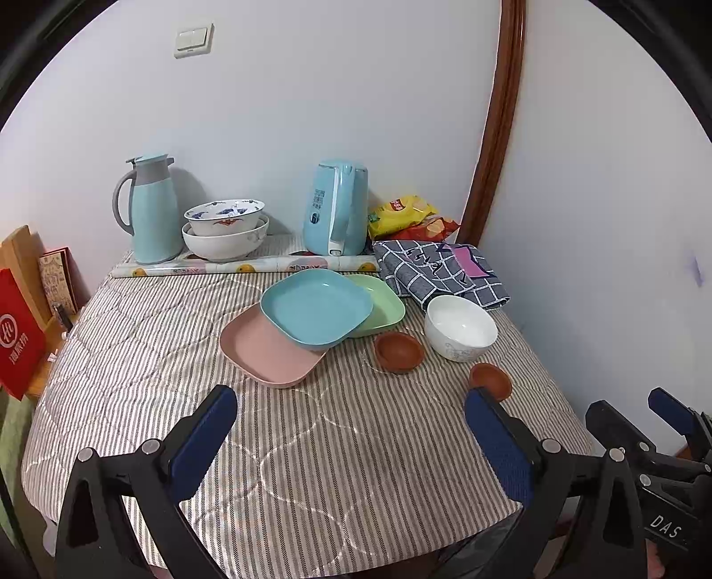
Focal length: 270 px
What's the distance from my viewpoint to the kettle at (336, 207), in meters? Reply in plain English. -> The depth is 0.474 metres.
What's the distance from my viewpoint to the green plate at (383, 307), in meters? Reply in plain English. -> The depth is 0.482 metres.
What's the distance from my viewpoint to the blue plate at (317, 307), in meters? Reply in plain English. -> The depth is 0.408 metres.
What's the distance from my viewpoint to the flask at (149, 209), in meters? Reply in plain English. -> The depth is 0.427 metres.
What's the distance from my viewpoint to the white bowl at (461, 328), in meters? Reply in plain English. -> The depth is 0.440 metres.
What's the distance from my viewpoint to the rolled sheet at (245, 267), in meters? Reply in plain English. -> The depth is 0.504 metres.
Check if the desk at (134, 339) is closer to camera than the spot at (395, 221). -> Yes.
